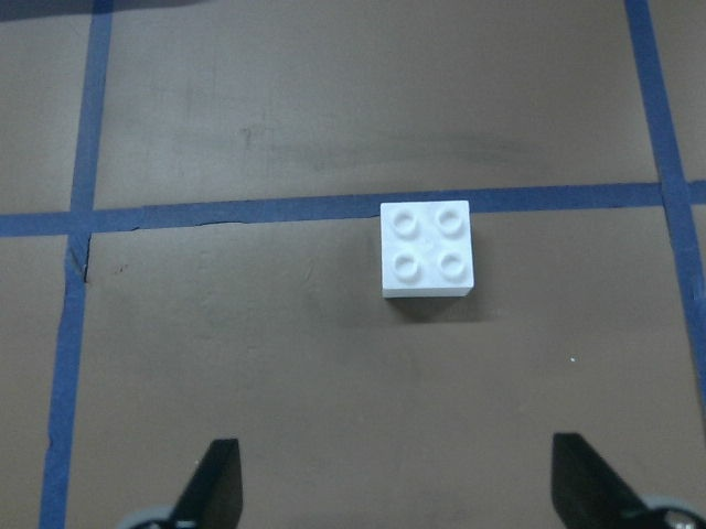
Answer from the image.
Lining the jaws up with the block near (427, 250) requires a translation of 1.4 cm to the right and 6.0 cm up.
